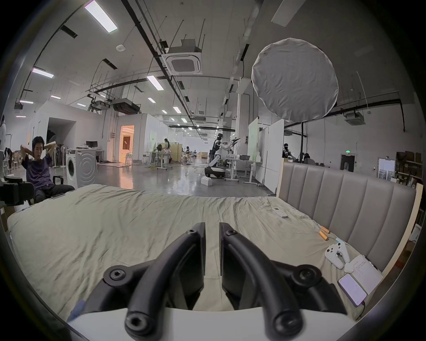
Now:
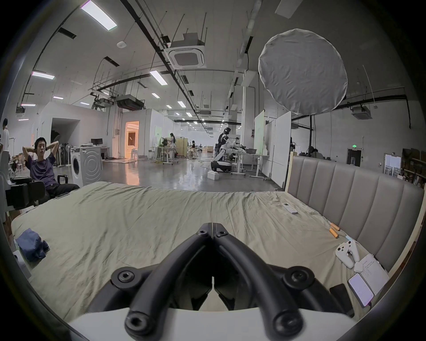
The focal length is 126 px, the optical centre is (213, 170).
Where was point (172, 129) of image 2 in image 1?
[167, 134]
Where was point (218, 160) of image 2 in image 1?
[212, 166]
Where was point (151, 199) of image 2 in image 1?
[145, 202]
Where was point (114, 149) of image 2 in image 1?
[109, 152]
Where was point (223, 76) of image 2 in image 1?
[218, 83]
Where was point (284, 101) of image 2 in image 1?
[276, 109]
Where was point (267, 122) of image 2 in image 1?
[260, 129]
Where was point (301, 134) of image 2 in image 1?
[295, 140]
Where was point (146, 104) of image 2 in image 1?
[142, 109]
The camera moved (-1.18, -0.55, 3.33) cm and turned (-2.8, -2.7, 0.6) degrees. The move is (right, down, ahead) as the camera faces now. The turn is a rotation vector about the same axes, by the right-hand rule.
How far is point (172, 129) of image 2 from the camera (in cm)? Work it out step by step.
Match in image 1: (167, 134)
Lens distortion: small
Corrected for the turn = (167, 134) rotated by (2.8, 2.7, -0.6) degrees = (173, 128)
Parallax in x = 173 - 172 = 1 px, too small to triangulate
Depth by eye ≈ 719.0 cm
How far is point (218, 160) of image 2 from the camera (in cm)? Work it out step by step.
Match in image 1: (212, 166)
Lens distortion: small
Corrected for the turn = (212, 166) rotated by (2.8, 2.7, -0.6) degrees = (218, 160)
Parallax in x = 218 - 218 = 0 px, too small to triangulate
Depth by eye ≈ 429.8 cm
